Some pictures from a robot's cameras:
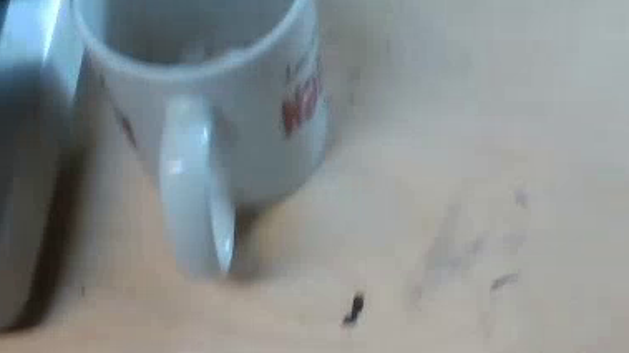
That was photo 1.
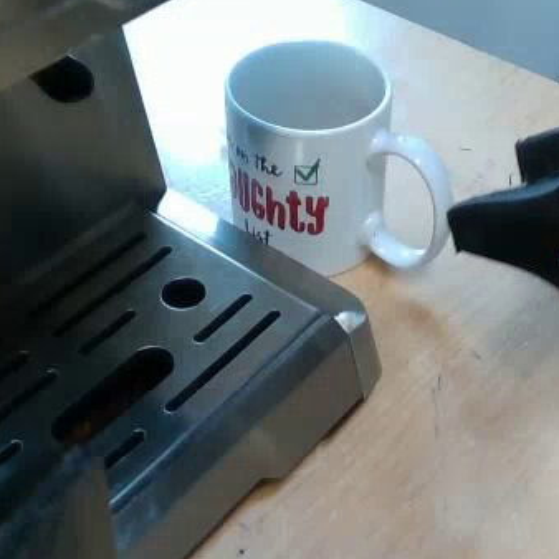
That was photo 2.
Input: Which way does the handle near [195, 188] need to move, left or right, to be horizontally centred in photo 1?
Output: Right.
